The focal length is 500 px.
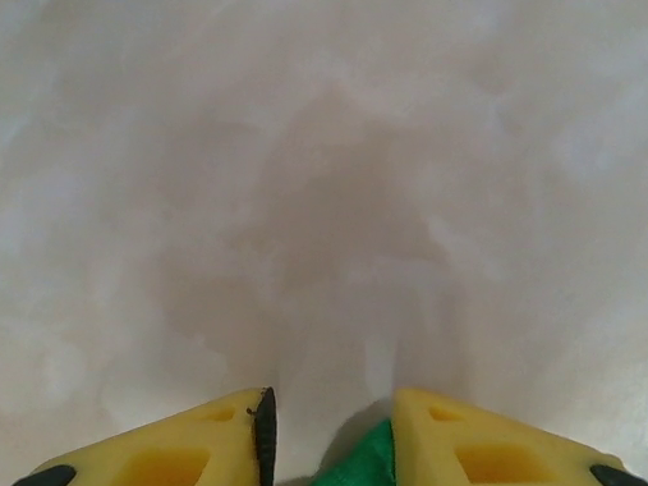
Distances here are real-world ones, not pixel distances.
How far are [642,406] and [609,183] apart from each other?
0.040 meters

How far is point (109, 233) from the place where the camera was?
0.326ft

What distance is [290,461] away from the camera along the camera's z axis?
3.94 inches

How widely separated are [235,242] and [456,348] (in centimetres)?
4.6

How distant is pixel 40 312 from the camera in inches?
4.09

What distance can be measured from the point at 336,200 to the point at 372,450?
0.155 ft

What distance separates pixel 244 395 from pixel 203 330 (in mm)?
18

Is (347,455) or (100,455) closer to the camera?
(100,455)

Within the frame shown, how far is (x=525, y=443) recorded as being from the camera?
0.230 ft

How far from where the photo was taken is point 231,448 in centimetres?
7.0

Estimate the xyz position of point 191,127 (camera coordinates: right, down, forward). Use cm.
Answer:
(-2.5, -2.2, 9.4)

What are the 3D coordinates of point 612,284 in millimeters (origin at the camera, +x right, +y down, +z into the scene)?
(50, 7, 87)

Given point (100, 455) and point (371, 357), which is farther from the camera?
point (371, 357)

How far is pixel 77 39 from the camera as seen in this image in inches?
3.75

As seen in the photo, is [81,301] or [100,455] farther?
[81,301]

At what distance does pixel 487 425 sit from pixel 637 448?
36mm

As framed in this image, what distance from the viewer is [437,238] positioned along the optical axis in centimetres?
9.0

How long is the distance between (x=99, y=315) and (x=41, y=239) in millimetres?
19

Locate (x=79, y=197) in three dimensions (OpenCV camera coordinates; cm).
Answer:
(-4.8, -0.9, 9.9)

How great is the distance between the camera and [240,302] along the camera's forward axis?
0.097 meters

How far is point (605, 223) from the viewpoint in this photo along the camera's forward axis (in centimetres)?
8.6
